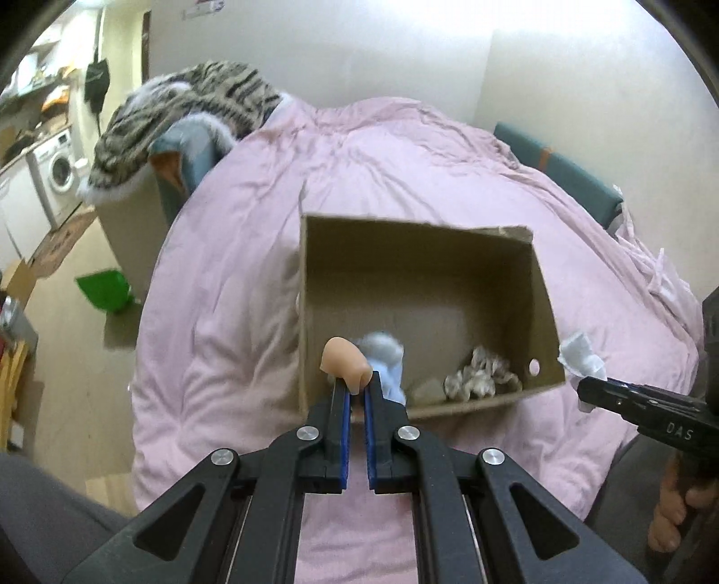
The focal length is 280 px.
From this vantage point, how far off is the peach squishy located at (343, 362) in cm? No need to be exact. Format: JSON -> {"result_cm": 11}
How much farther than the point at (539, 430) is the point at (463, 178) from the camera in cm? No need to be exact. Format: JSON -> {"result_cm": 63}
The peach squishy located at (343, 362) to the point at (463, 178), how far in cm? No need to be exact. Format: JSON -> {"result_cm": 101}
